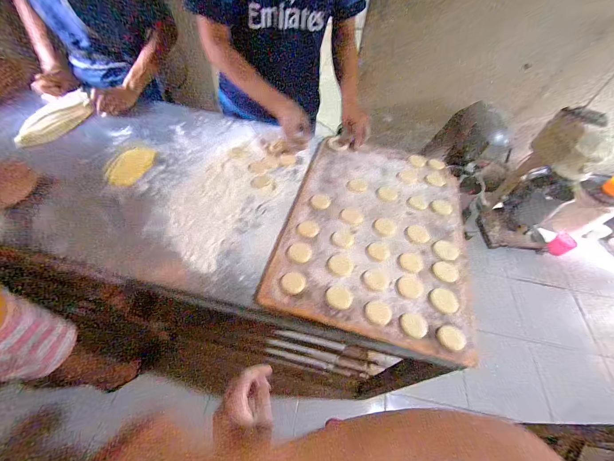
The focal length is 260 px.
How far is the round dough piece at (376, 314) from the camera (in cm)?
52.1
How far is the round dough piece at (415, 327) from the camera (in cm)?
50.9
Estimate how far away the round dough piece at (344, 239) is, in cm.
62.6
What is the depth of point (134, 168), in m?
0.76
